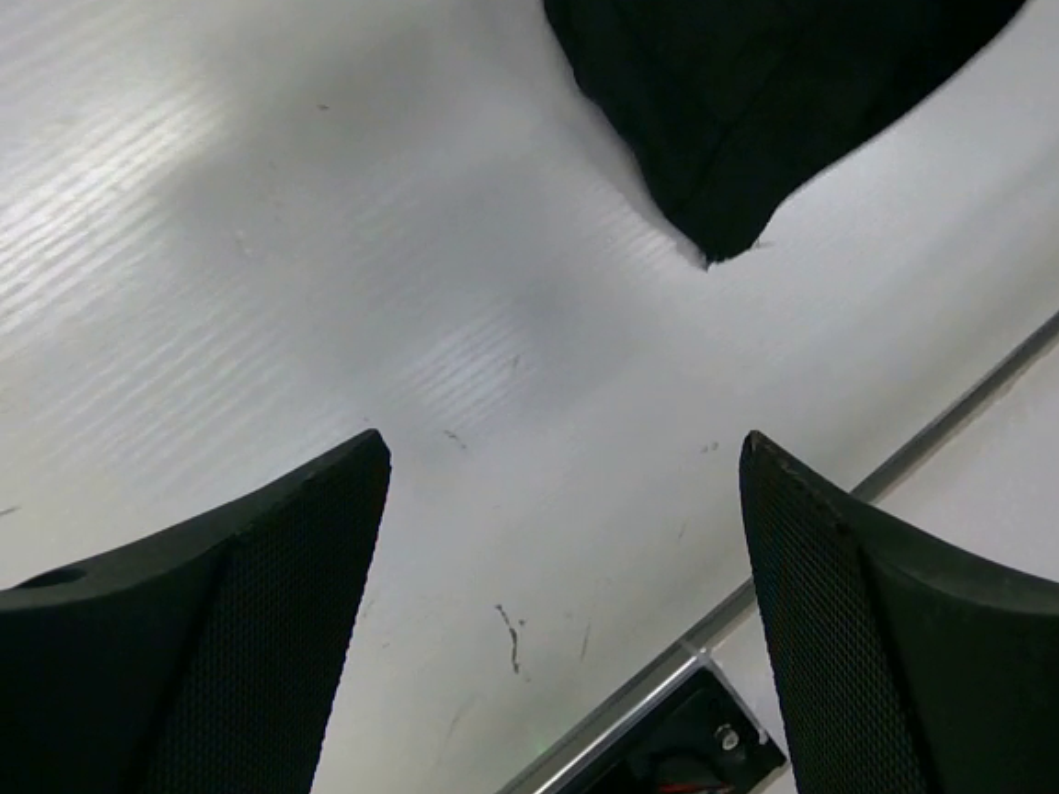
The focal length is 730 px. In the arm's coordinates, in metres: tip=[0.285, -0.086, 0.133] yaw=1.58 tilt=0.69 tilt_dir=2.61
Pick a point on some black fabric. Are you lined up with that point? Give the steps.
Black fabric: pixel (745, 46)
Spot straight below the gripper: (437, 309)
Error right in the picture ≈ 0.121 m
Error up in the picture ≈ 0.093 m
Picture right, in the arm's axes = (cos(yaw), sin(yaw)) = (cos(1.58), sin(1.58)) = (-0.009, 1.000)
Picture up, in the arm's axes = (-sin(yaw), cos(yaw)) = (-1.000, -0.009)
Move = error right × picture right + error up × picture up = 0.121 × (-0.009, 1.000) + 0.093 × (-1.000, -0.009) = (-0.094, 0.120) m
New position = tip + move = (0.285, -0.086) + (-0.094, 0.120) = (0.191, 0.034) m
Length of the move = √((-0.094)² + 0.120²) = 0.152 m
Lined up (within 0.02 m)? 0.152 ≥ 0.02, so no
